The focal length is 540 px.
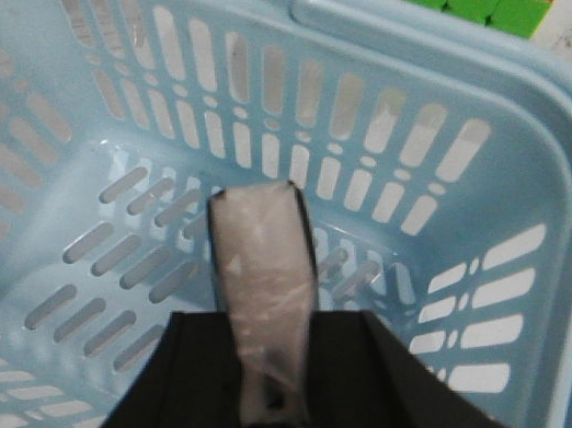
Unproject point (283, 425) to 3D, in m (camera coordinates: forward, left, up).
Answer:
(0.103, 0.001, -0.040)

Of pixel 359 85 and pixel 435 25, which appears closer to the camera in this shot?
pixel 435 25

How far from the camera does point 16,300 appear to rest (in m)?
0.344

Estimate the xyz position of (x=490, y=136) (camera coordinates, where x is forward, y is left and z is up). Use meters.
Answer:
(0.233, -0.086, 0.033)

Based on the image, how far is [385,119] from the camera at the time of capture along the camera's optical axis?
25.5 cm

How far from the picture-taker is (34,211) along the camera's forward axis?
0.357 m

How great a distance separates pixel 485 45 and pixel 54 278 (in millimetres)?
289

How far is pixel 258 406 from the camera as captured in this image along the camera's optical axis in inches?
4.06

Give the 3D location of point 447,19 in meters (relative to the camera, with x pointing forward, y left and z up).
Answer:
(0.209, -0.061, 0.074)

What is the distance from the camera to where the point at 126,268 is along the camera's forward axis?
354 mm

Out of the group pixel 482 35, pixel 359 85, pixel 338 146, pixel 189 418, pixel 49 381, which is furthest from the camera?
pixel 49 381

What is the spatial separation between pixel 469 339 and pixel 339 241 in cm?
13.7

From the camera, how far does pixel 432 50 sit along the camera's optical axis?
21.0 centimetres

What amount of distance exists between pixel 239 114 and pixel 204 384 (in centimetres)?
23.0

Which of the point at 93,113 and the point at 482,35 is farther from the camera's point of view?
the point at 93,113

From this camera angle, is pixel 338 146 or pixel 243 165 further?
pixel 243 165

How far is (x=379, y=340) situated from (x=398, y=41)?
0.149m

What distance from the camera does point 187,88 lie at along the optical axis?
0.978 ft

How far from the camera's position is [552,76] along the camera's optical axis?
0.666ft

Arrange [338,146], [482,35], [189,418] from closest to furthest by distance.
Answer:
[189,418]
[482,35]
[338,146]

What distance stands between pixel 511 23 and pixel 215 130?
0.202 metres

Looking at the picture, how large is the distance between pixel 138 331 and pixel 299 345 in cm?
25.7

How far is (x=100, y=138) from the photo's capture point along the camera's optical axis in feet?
1.255
